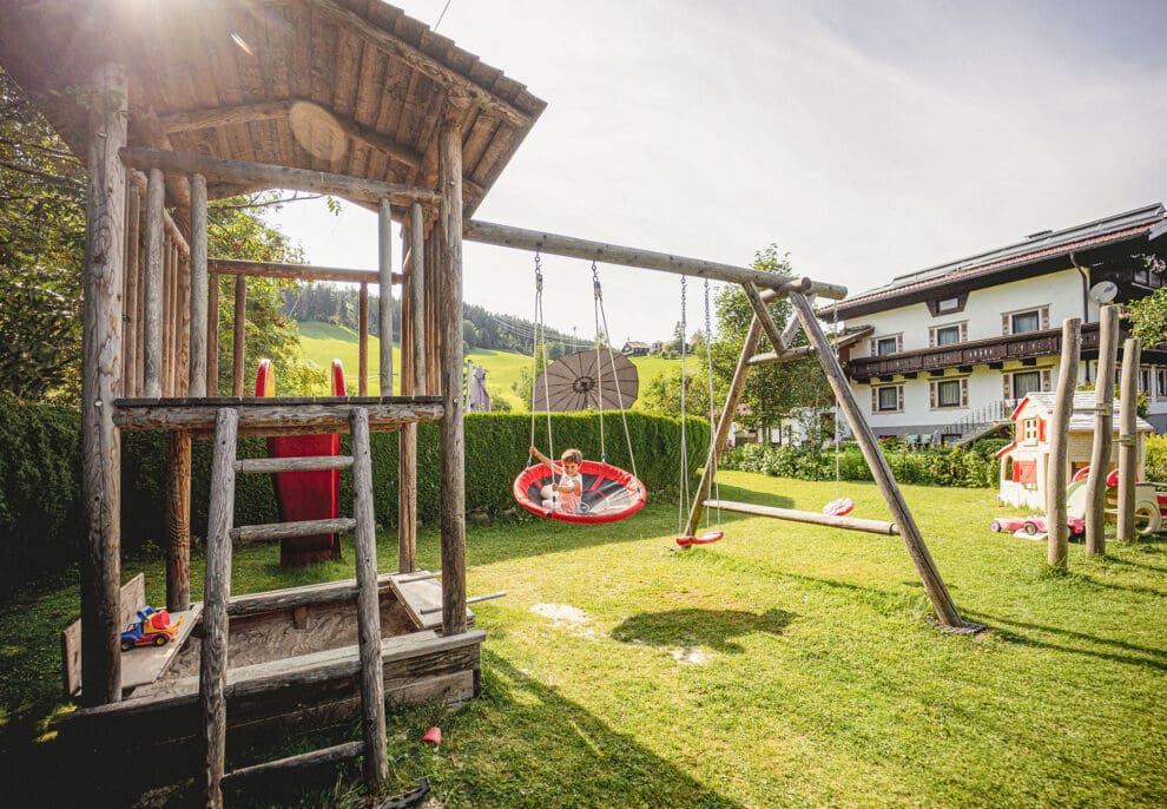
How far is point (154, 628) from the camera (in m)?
2.818
